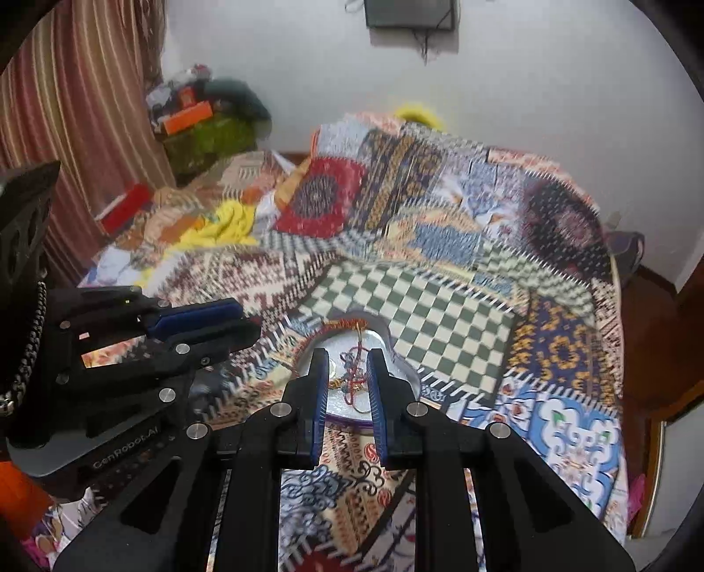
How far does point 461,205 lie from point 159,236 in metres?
0.84

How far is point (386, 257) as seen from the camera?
337mm

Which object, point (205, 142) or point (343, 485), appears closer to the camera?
point (343, 485)

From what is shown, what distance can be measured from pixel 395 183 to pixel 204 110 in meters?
1.28

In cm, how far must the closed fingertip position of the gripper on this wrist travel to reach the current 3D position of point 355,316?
10.8

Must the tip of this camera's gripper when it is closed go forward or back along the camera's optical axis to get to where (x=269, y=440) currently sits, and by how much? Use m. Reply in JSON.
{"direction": "back", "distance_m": 0.063}

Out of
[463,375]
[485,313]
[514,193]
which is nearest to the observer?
[463,375]

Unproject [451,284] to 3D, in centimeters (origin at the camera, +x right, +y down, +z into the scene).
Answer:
(11.7, -0.7, 27.7)

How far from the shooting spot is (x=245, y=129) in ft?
4.68

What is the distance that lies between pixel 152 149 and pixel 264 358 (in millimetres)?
1843

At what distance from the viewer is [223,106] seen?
118.1 centimetres

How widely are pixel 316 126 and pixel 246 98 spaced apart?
463mm

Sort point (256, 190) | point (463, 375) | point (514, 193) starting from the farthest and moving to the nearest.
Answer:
point (256, 190)
point (514, 193)
point (463, 375)

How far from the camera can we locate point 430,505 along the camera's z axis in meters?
0.04

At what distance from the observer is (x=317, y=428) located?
0.07 m

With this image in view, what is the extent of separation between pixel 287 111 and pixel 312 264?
4.916 feet

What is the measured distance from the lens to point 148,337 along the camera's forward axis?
0.12m

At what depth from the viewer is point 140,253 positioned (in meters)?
0.66

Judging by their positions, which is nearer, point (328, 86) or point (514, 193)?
point (514, 193)

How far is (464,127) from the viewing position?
1051 millimetres

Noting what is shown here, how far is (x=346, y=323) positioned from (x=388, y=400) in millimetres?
149

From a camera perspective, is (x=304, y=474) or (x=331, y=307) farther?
(x=331, y=307)

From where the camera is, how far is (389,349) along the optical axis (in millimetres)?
219

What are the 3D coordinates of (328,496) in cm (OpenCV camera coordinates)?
(-1.1, 14.7, 15.4)

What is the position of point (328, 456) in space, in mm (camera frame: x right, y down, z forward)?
(-12, 126, 180)

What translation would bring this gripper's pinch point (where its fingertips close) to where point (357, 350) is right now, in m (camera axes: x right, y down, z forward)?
(0.011, 0.014, 0.095)

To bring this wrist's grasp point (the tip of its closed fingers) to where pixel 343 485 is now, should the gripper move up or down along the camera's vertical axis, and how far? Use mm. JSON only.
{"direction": "down", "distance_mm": 105}
